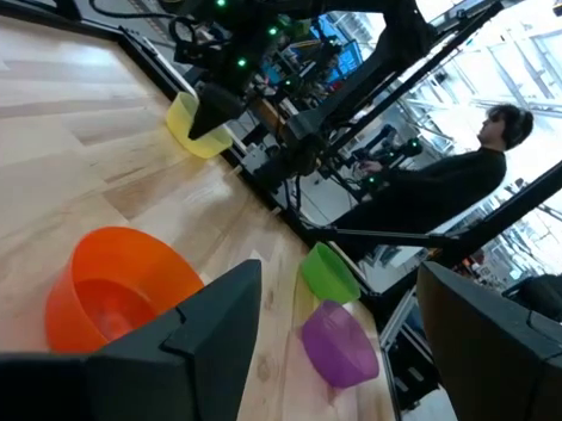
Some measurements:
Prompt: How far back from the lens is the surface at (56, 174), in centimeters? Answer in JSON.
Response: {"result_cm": 35.4}

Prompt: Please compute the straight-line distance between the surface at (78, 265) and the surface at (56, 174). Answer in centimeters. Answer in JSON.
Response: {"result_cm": 11.4}

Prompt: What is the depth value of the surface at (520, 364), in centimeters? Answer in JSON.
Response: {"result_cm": 5.9}

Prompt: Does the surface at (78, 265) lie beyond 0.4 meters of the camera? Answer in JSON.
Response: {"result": false}

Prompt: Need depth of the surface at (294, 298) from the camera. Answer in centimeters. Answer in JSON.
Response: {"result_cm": 56.3}

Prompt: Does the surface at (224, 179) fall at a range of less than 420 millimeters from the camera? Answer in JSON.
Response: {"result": false}

